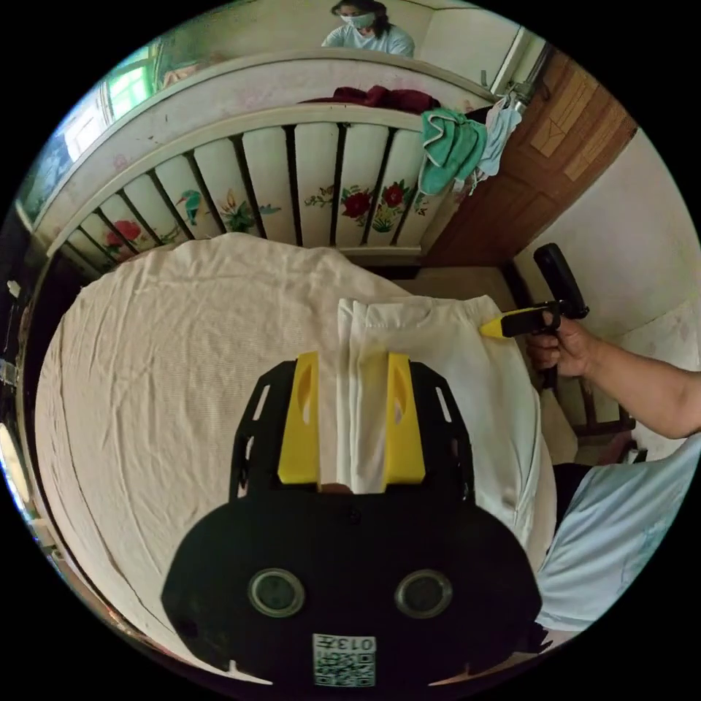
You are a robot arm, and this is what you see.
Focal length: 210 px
* **estimated depth of the spot at x=366, y=303 (millimeters):** 202
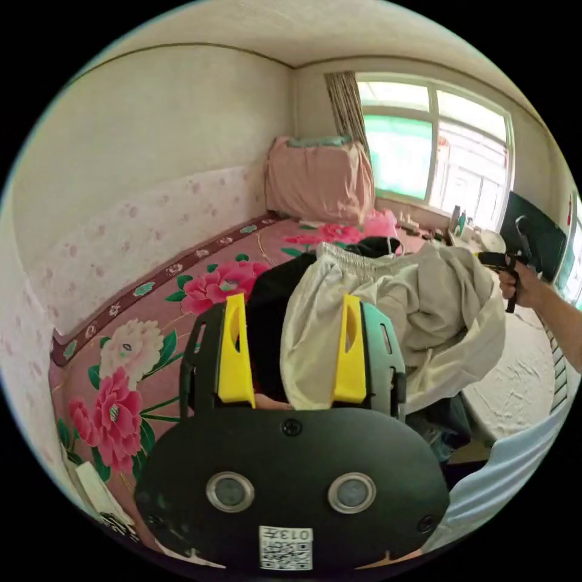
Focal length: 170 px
* **estimated depth of the spot at x=313, y=438 (millimeters):** 43
